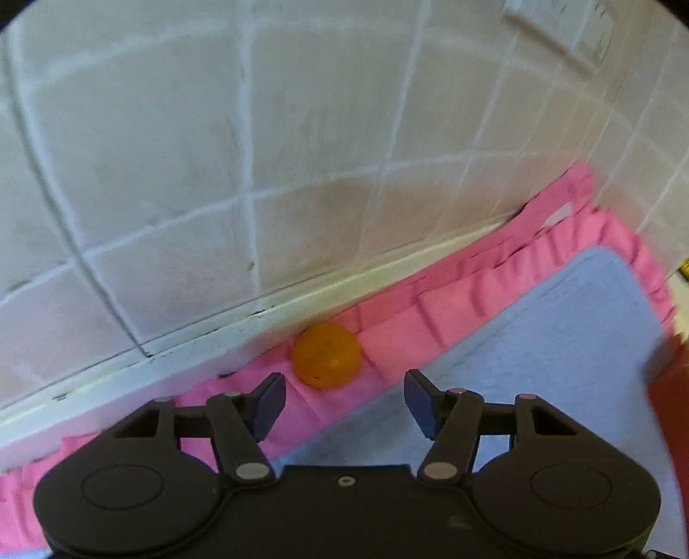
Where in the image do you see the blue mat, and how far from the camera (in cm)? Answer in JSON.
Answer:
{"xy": [560, 344], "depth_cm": 23.8}

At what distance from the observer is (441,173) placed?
0.189 meters

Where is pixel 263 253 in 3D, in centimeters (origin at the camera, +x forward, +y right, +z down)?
(16.2, -4.2, -2.4)

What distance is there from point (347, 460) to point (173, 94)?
191mm

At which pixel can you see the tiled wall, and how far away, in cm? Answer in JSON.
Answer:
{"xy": [172, 150], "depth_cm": 9.3}

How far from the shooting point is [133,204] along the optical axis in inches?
3.88

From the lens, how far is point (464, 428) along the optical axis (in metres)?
0.075

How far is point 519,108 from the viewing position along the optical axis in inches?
6.73

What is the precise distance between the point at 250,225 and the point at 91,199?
0.075 metres

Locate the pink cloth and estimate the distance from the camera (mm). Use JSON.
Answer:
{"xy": [456, 310], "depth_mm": 239}

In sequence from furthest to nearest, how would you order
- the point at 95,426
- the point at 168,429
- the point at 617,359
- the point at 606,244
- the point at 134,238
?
the point at 606,244 > the point at 617,359 > the point at 95,426 > the point at 134,238 > the point at 168,429

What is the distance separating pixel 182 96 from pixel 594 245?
16.86 inches

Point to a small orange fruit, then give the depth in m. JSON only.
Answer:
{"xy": [325, 362], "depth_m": 0.186}

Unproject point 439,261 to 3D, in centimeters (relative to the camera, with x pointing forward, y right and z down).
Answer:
(24.9, 7.6, -3.2)

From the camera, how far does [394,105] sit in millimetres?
128

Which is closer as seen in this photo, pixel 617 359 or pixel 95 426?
pixel 95 426

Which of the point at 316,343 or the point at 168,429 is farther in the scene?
the point at 316,343

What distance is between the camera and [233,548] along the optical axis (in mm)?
39

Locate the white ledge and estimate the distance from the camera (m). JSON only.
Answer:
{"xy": [241, 331], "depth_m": 0.189}

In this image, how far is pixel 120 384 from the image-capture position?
15.5cm

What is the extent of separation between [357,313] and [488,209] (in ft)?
0.528

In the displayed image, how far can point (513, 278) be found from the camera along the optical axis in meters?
0.260
